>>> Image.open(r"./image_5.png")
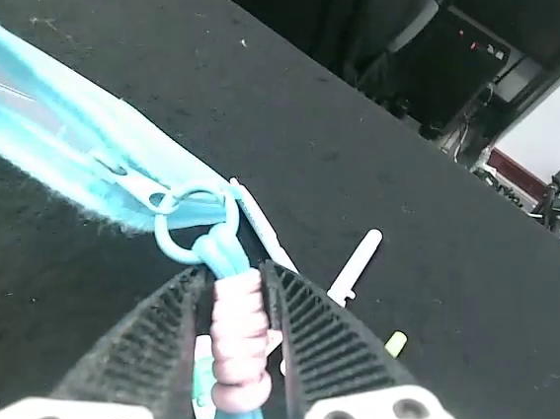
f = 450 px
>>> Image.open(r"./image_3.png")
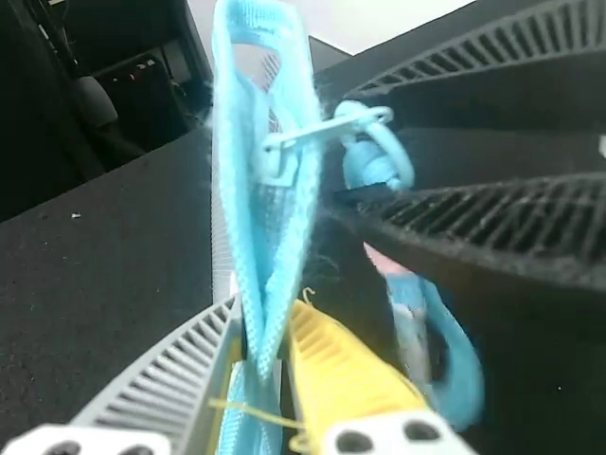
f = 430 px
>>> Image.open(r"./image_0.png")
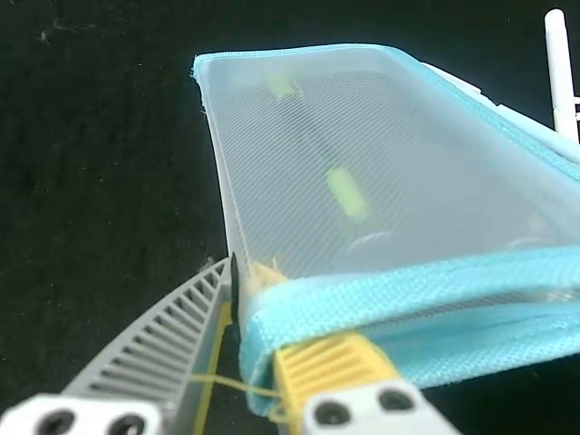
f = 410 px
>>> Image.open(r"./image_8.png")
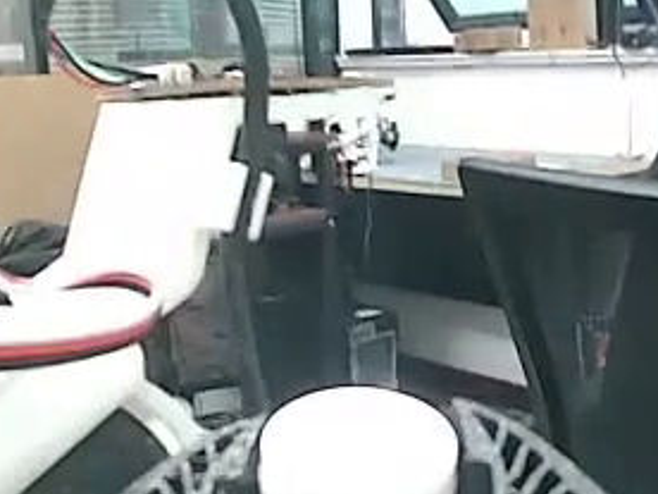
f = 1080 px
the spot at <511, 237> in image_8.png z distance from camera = 79.1 centimeters
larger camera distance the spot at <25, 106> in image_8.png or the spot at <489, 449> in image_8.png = The spot at <25, 106> in image_8.png
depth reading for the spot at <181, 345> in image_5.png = 9.5 centimeters
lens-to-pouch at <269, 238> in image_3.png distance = 11.4 centimeters
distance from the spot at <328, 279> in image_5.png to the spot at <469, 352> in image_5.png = 11.4 centimeters
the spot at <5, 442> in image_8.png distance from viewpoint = 16.7 centimeters
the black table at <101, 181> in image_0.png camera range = 25.2 centimeters
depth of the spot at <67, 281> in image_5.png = 25.8 centimeters
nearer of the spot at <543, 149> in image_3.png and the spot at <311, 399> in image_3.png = The spot at <311, 399> in image_3.png
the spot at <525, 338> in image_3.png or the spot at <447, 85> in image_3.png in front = The spot at <447, 85> in image_3.png
